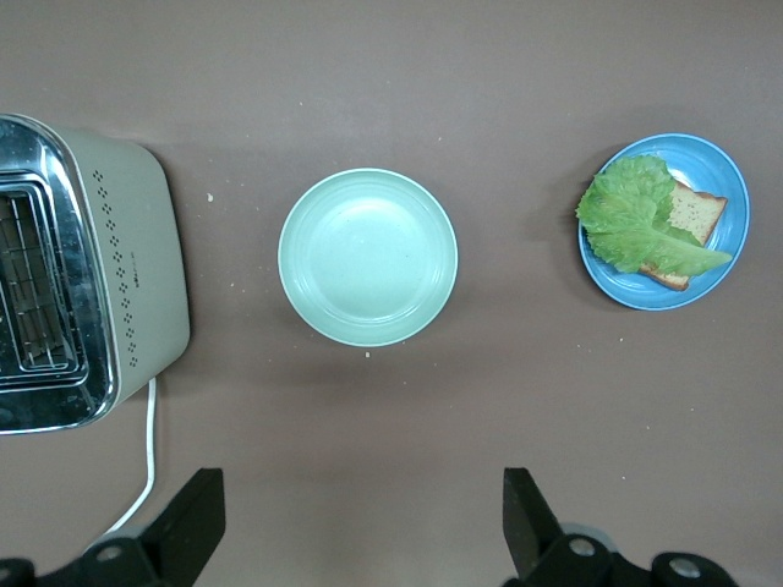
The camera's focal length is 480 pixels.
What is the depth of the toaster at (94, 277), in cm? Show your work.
Actual size ≈ 24.1 cm
Opposite edges: (94, 135), (94, 420)
Apparent size = 420 - 135 = 285 px
Distance from the camera = focal length × actual size / apparent size = 480 × 24.1 / 285 = 40.6 cm
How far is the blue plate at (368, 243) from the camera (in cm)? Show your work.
Actual size ≈ 20.1 cm
Opposite edges: (367, 169), (367, 346)
Apparent size = 346 - 169 = 177 px
Distance from the camera = focal length × actual size / apparent size = 480 × 20.1 / 177 = 54.5 cm
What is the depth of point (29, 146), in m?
0.340
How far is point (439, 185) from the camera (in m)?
0.539
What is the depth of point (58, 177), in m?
0.347
